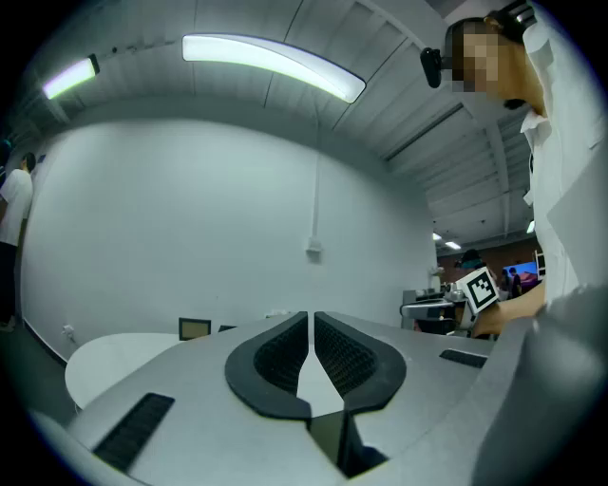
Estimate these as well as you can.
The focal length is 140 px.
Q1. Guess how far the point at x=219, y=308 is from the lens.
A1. Roughly 65.8 cm.

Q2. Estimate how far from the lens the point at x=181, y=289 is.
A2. Roughly 60.1 cm.

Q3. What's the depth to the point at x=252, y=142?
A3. Roughly 91.5 cm.

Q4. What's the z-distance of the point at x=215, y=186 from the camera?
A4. Roughly 76.8 cm.

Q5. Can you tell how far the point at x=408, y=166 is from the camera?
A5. Roughly 133.2 cm.

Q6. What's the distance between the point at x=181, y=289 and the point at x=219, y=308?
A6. Roughly 23.1 cm.

